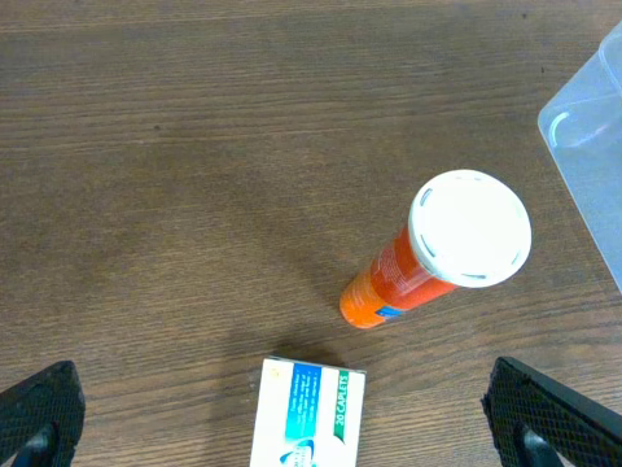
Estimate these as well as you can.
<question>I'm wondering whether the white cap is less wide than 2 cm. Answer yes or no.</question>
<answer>no</answer>
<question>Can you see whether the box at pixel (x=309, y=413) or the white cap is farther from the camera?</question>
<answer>box</answer>
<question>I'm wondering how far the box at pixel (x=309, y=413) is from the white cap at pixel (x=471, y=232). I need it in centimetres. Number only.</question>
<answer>12.5</answer>
